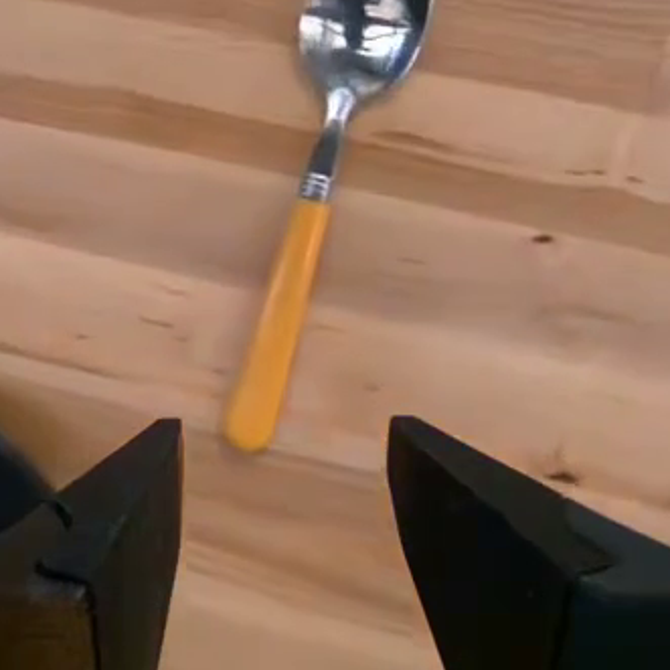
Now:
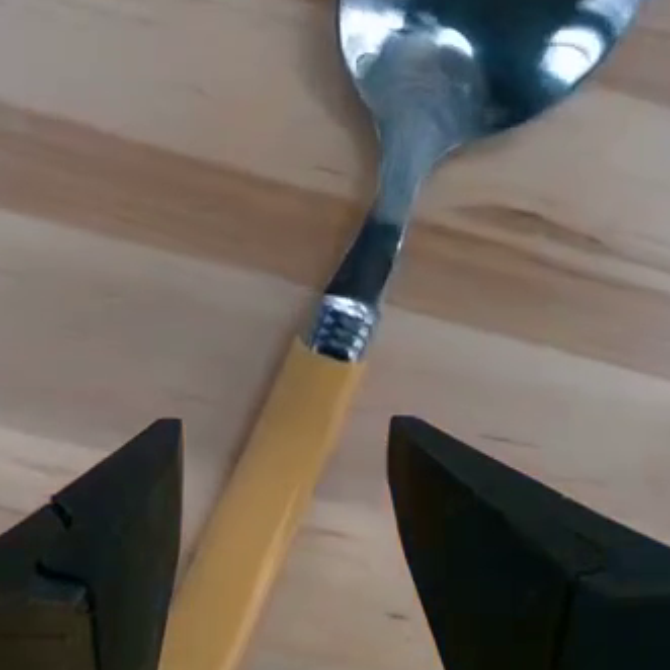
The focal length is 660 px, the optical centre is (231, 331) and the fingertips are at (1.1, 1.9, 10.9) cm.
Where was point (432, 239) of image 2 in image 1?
[361, 150]
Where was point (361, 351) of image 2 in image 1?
[326, 197]
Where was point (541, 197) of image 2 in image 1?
[413, 125]
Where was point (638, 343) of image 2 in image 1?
[478, 199]
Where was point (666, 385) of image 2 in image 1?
[499, 224]
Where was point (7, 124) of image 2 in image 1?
[171, 111]
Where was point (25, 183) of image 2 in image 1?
[176, 136]
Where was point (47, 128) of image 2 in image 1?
[186, 110]
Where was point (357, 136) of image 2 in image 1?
[314, 99]
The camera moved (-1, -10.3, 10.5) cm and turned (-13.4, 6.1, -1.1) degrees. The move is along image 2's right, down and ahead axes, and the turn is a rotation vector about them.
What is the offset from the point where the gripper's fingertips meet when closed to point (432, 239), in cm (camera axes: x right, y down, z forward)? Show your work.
Match in image 1: (361, 150)
Lens distortion: small
With the camera's turn undone = (361, 150) rotated by (13.4, -6.1, 1.1) degrees = (303, -24)
Shift in y = -24 - 239 = -263 px
Pixels from centre = -24 - 331 = -355 px
Depth = (focal length * move down - pixels from centre * move ahead) / shift = (660 * (-10.3) - (-355) * 10.5) / (-263) = (-6798 - (-3727.5)) / (-263) = -3070.5 / (-263) = 11.7 cm
Right of the camera = (x - centre x) * depth / focal length = (432 - 231) * 11.7 / 660 = 3.6 cm
Down from the camera = (y - centre y) * depth / focal length = (239 - 331) * 11.7 / 660 = -1.6 cm
Offset = (right, down, depth) - fingertips = (3.6, -1.6, 11.7) - (1.1, 1.9, 10.9) = (2.5, -3.5, 0.8) cm
Between the fingers? no
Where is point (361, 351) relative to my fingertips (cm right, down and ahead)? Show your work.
Match in image 1: (326, 197)
Lens distortion: small
With the camera's turn undone = (326, 197) rotated by (13.4, -6.1, 1.1) degrees = (264, 29)
Shift in y = 29 - 351 = -322 px
Pixels from centre = 29 - 331 = -302 px
Depth = (focal length * move down - pixels from centre * move ahead) / shift = (660 * (-10.3) - (-302) * 10.5) / (-322) = (-6798 - (-3171)) / (-322) = -3627 / (-322) = 11.3 cm
Right of the camera = (x - centre x) * depth / focal length = (361 - 231) * 11.3 / 660 = 2.2 cm
Down from the camera = (y - centre y) * depth / focal length = (351 - 331) * 11.3 / 660 = 0.3 cm
Offset = (right, down, depth) - fingertips = (2.2, 0.3, 11.3) - (1.1, 1.9, 10.9) = (1.1, -1.6, 0.4) cm
Between the fingers? maybe
